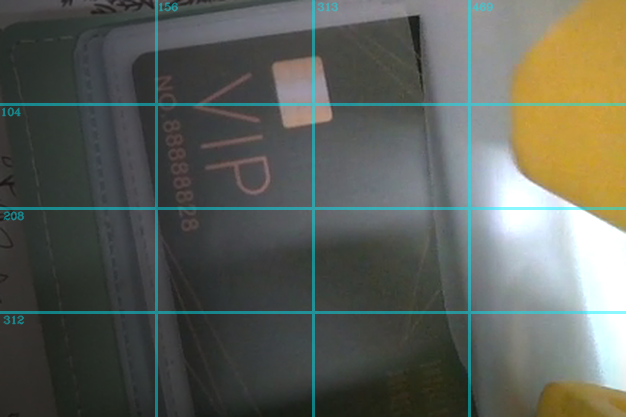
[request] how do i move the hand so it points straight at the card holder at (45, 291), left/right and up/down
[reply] left: 3.4 cm and up: 1.9 cm
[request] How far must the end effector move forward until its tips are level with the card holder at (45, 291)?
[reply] 0.7 cm
